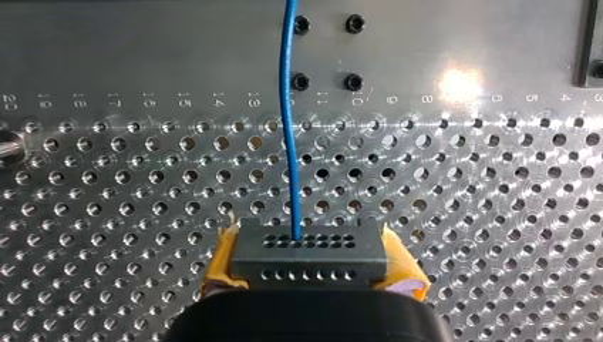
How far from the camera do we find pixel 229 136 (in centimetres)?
25.3

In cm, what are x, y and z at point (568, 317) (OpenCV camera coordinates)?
(17.7, 9.0, 28.7)

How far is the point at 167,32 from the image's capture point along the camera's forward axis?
0.237 metres

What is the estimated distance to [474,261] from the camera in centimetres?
27.6

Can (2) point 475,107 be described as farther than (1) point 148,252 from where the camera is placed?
No

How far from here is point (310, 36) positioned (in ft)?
0.782

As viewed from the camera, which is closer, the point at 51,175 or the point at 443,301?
the point at 51,175

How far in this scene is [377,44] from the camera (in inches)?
9.45

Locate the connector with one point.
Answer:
(309, 251)

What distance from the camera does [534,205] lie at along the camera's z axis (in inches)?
10.48

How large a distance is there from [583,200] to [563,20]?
0.357 feet

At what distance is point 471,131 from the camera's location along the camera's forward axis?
25.4 cm

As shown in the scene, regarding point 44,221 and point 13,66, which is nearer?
point 13,66

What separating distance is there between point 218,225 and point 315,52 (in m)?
0.120

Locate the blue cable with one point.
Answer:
(287, 121)

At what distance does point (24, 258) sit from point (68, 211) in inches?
1.76

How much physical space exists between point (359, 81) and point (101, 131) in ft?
0.500

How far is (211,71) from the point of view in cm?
24.3

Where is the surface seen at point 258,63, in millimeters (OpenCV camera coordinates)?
(-26, -68, 242)

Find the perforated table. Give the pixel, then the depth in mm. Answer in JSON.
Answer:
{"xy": [498, 214], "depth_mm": 267}
